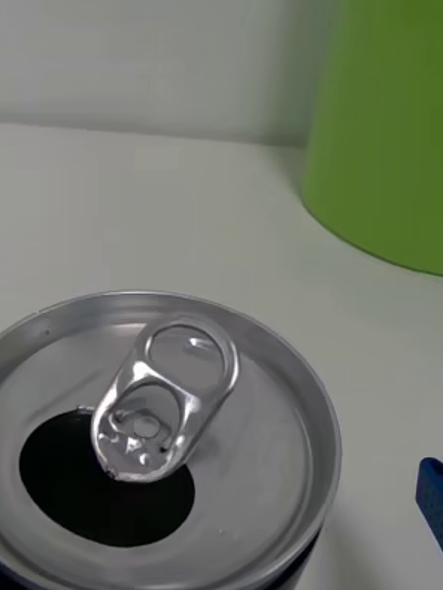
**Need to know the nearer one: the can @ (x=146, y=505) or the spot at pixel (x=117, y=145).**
The can @ (x=146, y=505).

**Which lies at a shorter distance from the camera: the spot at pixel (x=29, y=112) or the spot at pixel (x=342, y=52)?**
The spot at pixel (x=342, y=52).

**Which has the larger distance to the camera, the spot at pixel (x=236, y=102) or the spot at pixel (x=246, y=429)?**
The spot at pixel (x=236, y=102).

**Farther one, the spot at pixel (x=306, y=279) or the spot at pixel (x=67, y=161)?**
The spot at pixel (x=67, y=161).

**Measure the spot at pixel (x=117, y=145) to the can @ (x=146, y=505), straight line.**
Around 0.35 m.

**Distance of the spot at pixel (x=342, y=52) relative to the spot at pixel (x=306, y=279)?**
Around 0.12 m.

